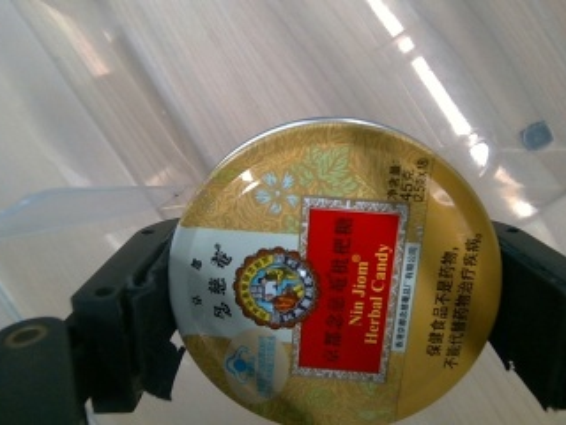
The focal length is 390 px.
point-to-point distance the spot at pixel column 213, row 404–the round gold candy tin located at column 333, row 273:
0.133 m
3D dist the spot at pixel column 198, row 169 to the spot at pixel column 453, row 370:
0.124 m
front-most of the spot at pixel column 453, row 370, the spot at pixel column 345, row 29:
the spot at pixel column 453, row 370
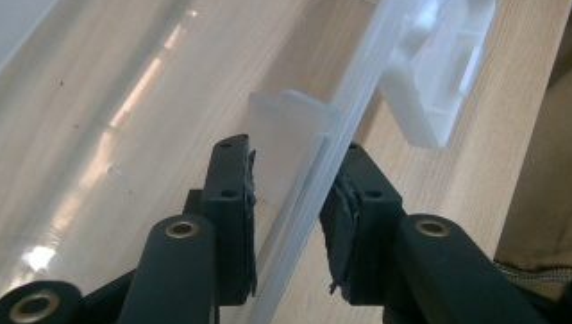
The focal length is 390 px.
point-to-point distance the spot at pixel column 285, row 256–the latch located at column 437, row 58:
0.097 m
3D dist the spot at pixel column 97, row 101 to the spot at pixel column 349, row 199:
0.142 m
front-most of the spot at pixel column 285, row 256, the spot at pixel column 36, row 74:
the spot at pixel column 285, row 256
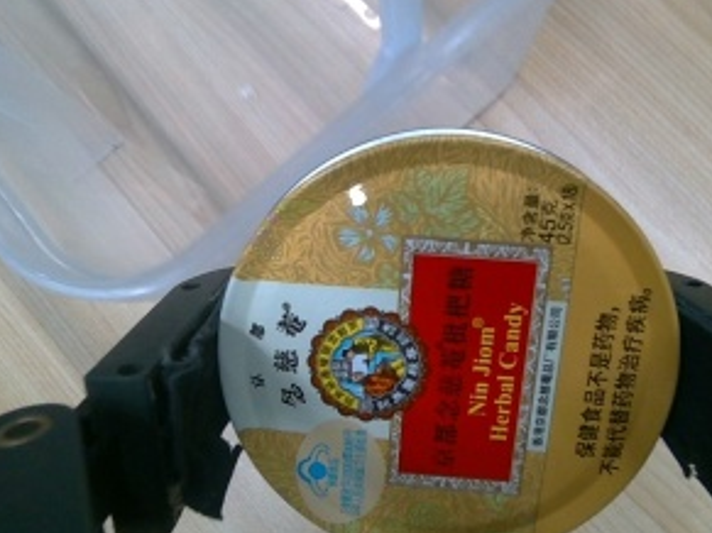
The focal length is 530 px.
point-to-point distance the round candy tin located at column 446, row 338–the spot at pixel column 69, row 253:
0.205 m
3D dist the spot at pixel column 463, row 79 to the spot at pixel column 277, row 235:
0.181 m
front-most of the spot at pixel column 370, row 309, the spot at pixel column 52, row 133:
the spot at pixel column 370, row 309
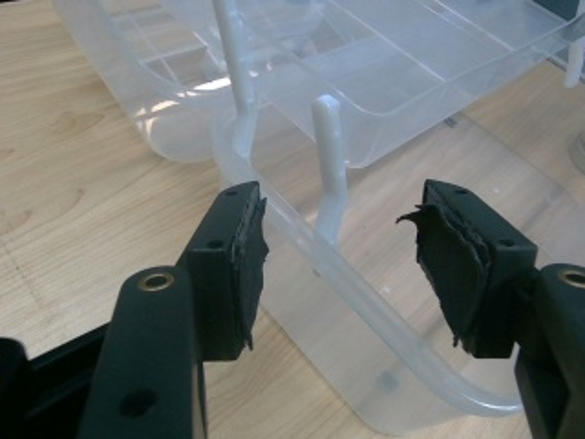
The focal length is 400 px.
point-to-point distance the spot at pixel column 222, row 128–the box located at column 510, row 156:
0.320 m
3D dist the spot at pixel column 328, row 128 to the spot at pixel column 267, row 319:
0.142 m
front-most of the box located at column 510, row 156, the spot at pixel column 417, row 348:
the spot at pixel column 417, row 348
